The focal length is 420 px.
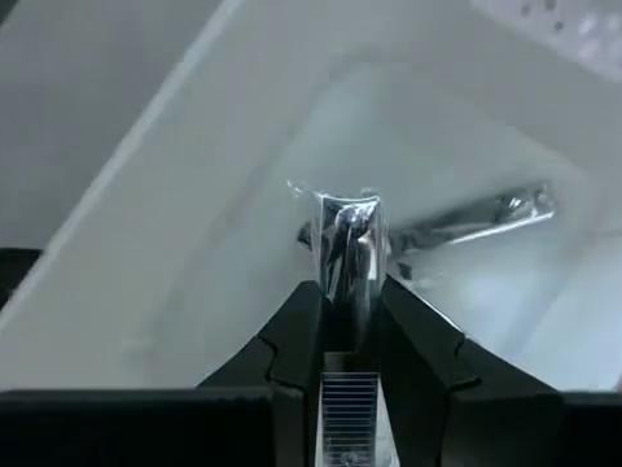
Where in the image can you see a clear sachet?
(346, 247)

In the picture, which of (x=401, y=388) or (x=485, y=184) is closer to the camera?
(x=401, y=388)

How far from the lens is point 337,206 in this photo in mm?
94

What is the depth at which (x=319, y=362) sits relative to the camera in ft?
0.250

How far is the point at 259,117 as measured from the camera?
0.151m

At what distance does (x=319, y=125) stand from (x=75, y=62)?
13.2 centimetres

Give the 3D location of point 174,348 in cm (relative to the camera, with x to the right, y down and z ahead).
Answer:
(-5.4, 4.5, 16.4)

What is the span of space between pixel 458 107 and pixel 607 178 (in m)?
0.063

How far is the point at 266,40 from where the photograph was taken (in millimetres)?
124

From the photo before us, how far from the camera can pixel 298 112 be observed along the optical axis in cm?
17.4

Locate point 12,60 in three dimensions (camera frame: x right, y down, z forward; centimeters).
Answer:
(-15.5, -9.0, 21.7)

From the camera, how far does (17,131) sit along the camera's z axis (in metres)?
0.210

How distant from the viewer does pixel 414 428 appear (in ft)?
0.238

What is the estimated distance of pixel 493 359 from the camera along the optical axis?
0.067 metres

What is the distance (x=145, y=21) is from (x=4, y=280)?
13.6cm

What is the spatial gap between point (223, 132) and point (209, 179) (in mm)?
18

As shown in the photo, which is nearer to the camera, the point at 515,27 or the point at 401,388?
the point at 401,388
